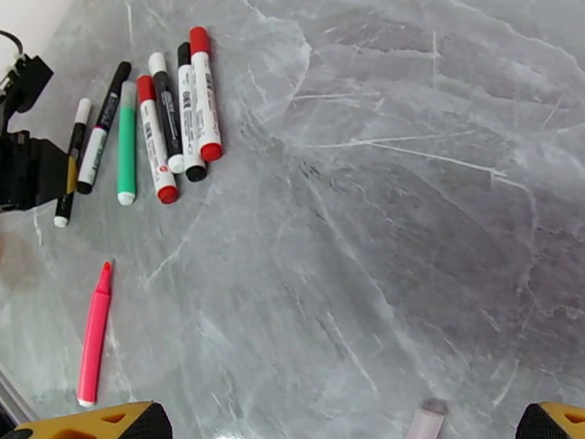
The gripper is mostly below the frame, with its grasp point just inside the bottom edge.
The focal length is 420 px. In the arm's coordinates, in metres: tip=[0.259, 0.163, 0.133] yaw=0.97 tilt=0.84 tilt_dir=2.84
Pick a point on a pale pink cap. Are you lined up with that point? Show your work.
Pale pink cap: pixel (427, 422)
Where the gripper would land if it went straight down: (424, 391)
Offset right in the image ≈ 0.003 m
Offset up in the image ≈ -0.016 m
Image right, in the arm's axes = (cos(yaw), sin(yaw)) = (cos(0.97), sin(0.97)) = (0.565, 0.825)
Image up, in the arm's axes = (-sin(yaw), cos(yaw)) = (-0.825, 0.565)
Move = offset right × image right + offset up × image up = 0.003 × (0.565, 0.825) + (-0.016) × (-0.825, 0.565) = (0.015, -0.007) m
Goal = tip + move = (0.259, 0.163) + (0.015, -0.007) = (0.274, 0.156) m
Distance to move = √(0.015² + (-0.007)²) = 0.017 m
Lined up (within 0.02 m)? 0.017 < 0.02, so yes
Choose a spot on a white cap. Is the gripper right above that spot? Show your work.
White cap: pixel (157, 63)
Where the gripper would land if it went straight down: (424, 391)
Offset right in the image ≈ -0.219 m
Offset up in the image ≈ 0.270 m
Image right, in the arm's axes = (cos(yaw), sin(yaw)) = (cos(0.97), sin(0.97)) = (0.565, 0.825)
Image up, in the arm's axes = (-sin(yaw), cos(yaw)) = (-0.825, 0.565)
Move = offset right × image right + offset up × image up = -0.219 × (0.565, 0.825) + 0.270 × (-0.825, 0.565) = (-0.346, -0.028) m
Goal = tip + move = (0.259, 0.163) + (-0.346, -0.028) = (-0.087, 0.135) m
Distance to move = √((-0.346)² + (-0.028)²) = 0.347 m
Lined up (within 0.02 m)? 0.347 ≥ 0.02, so no
